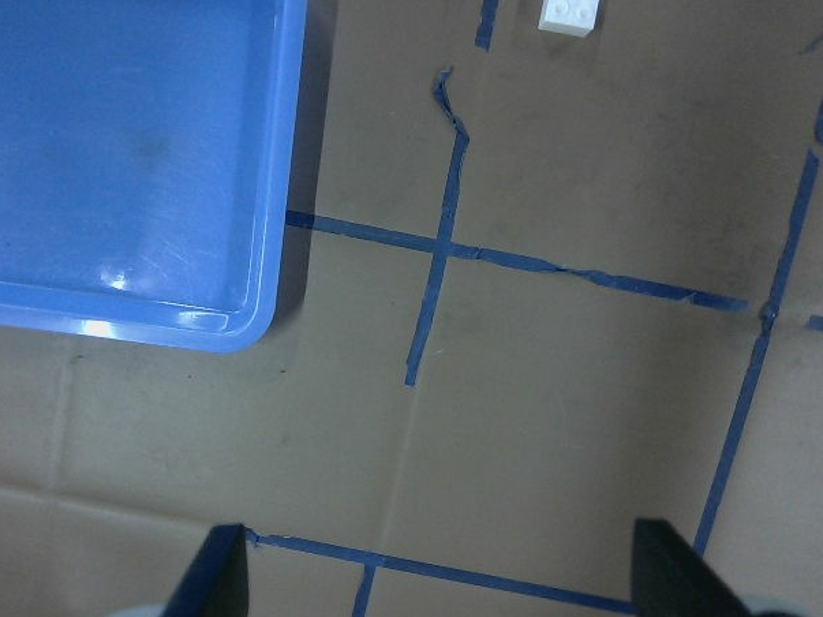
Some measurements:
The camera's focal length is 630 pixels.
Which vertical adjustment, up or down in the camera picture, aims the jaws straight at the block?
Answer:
up
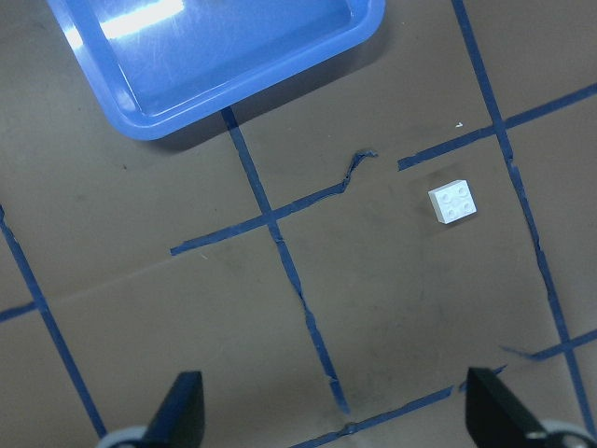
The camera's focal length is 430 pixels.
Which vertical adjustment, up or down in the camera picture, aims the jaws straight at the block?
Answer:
up
